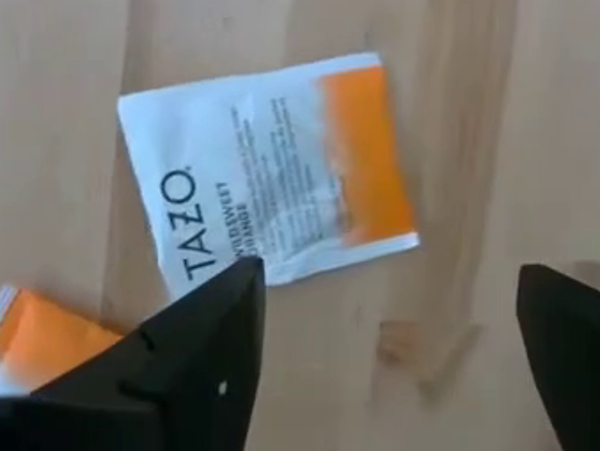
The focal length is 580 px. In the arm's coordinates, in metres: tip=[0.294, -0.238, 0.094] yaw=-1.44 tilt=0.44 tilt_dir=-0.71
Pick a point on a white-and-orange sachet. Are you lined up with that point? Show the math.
White-and-orange sachet: pixel (268, 169)
Spot straight below the gripper: (293, 228)
Error right in the picture ~ -0.009 m
Error up in the picture ~ 0.019 m
Picture right, in the arm's axes = (cos(yaw), sin(yaw)) = (cos(-1.44), sin(-1.44)) = (0.130, -0.991)
Picture up, in the arm's axes = (-sin(yaw), cos(yaw)) = (0.991, 0.130)
Move = error right * picture right + error up * picture up = -0.009 * (0.130, -0.991) + 0.019 * (0.991, 0.130) = (0.018, 0.011) m
New position = tip + move = (0.294, -0.238) + (0.018, 0.011) = (0.312, -0.227) m
Length of the move = sqrt(0.018**2 + 0.011**2) = 0.021 m
Lined up (within 0.02 m)? 0.021 >= 0.02, so no
